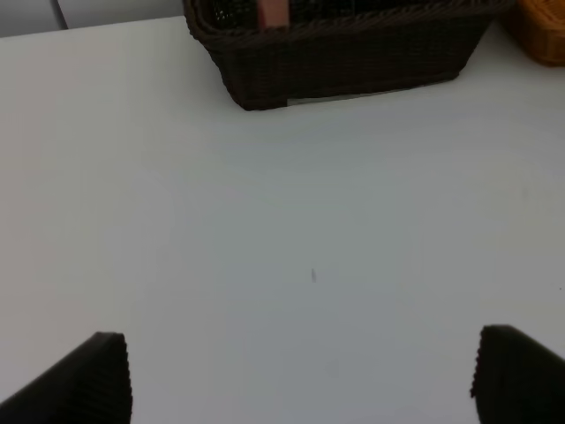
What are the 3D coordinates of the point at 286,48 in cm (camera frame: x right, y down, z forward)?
(0.5, -14.1, 47.2)

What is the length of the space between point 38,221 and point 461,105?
398mm

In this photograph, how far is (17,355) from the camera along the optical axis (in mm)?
379

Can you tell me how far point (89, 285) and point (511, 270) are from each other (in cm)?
32.0

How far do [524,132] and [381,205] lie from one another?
0.16 m

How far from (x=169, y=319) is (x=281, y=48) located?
24.9 cm

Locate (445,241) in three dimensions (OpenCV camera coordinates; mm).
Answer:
(130, 25, 426)

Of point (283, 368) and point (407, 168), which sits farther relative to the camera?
point (407, 168)

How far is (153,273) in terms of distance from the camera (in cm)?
41.8

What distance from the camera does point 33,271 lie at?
422mm

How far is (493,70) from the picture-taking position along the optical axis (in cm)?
55.0

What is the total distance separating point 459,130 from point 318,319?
0.23 meters

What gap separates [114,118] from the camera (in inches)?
20.93

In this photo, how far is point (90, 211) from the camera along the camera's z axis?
45.9cm

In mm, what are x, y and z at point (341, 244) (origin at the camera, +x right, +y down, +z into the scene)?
(48, 28, 428)

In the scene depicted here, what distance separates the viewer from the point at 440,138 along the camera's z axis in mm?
496

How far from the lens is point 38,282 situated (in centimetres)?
41.6

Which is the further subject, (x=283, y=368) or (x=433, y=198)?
(x=433, y=198)

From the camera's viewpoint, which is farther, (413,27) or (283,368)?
(413,27)

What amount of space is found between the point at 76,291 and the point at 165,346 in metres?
0.09

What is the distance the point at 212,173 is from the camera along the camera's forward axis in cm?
48.2
